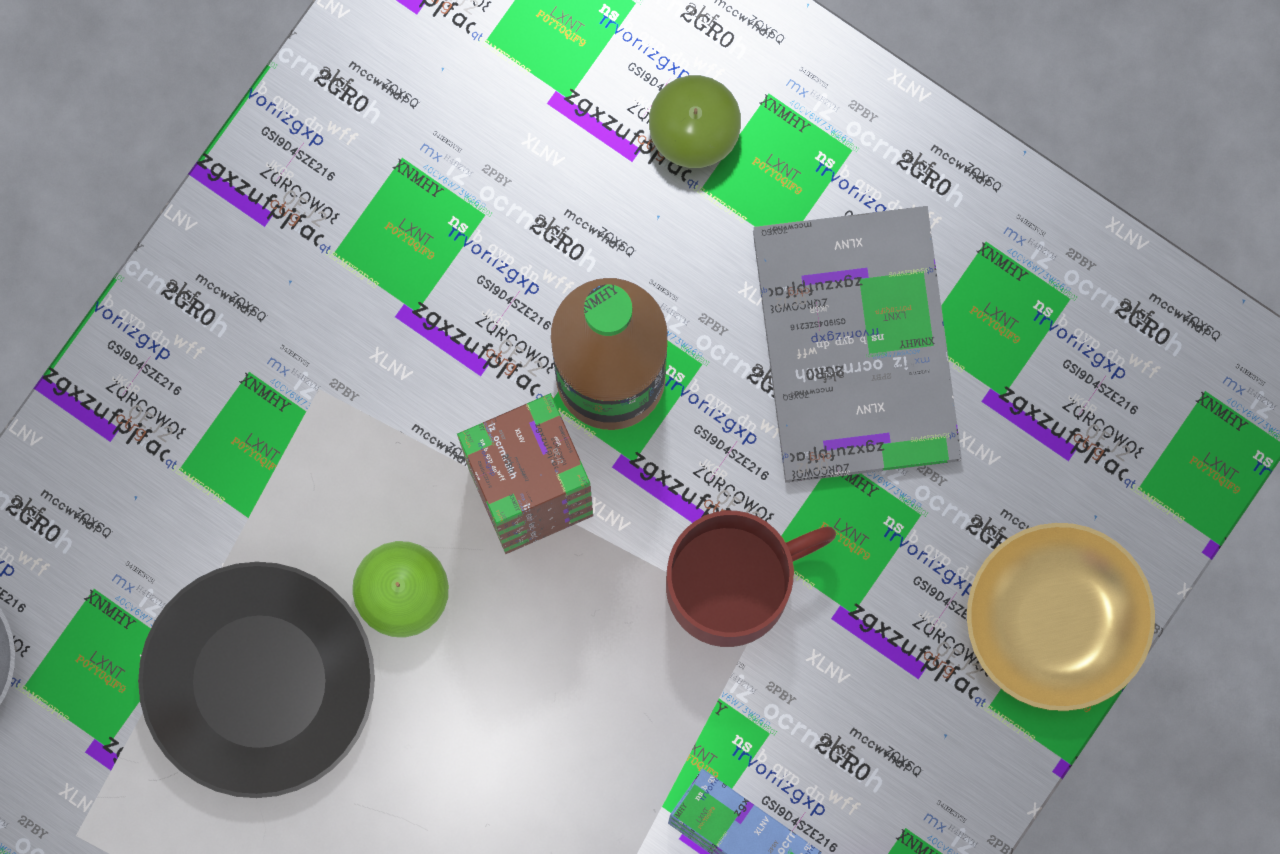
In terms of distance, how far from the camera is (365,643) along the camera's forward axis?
2.864 m

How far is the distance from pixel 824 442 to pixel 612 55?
0.311m

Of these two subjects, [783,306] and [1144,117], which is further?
[1144,117]

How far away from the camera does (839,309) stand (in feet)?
9.522

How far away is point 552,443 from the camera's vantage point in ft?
8.861

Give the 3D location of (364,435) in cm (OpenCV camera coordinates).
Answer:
(-19.0, 0.6, 290.7)

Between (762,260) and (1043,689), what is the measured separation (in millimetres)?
352

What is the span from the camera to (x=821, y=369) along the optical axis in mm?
2897

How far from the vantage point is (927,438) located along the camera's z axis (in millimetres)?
2891

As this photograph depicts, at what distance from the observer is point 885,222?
2910 millimetres

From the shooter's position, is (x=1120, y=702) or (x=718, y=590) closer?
(x=718, y=590)

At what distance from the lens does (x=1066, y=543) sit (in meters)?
2.882

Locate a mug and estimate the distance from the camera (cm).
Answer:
(734, 576), 289.1 cm

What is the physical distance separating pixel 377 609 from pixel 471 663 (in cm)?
8.8

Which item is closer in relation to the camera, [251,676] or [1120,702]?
[251,676]

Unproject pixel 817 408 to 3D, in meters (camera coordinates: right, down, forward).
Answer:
(0.122, -0.013, 2.894)

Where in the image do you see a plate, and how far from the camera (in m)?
[256, 679], 2.881 m

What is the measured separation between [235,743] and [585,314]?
0.457 metres

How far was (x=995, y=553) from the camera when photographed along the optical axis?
9.407ft
